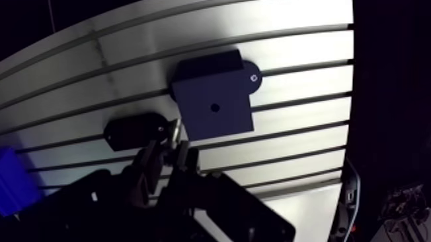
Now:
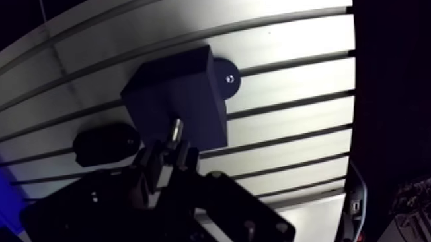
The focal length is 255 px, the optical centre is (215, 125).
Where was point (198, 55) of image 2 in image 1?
[230, 57]
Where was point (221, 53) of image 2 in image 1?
[247, 56]
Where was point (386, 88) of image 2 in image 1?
[378, 97]
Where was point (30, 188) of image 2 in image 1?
[48, 175]
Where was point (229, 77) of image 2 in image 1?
[253, 76]
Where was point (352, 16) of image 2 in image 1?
[352, 31]
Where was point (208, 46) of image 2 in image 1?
[237, 50]
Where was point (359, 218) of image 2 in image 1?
[354, 207]
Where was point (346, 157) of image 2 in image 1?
[343, 150]
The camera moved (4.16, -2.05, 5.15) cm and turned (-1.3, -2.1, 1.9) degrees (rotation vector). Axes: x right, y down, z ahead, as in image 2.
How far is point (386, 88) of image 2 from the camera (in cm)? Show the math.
Match in image 1: (378, 97)
Lens distortion: too large to triangulate
Depth by eye ≈ 127.7 cm
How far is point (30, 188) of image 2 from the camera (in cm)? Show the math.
Match in image 1: (48, 175)
Lens distortion: too large to triangulate
Depth by eye ≈ 38.5 cm
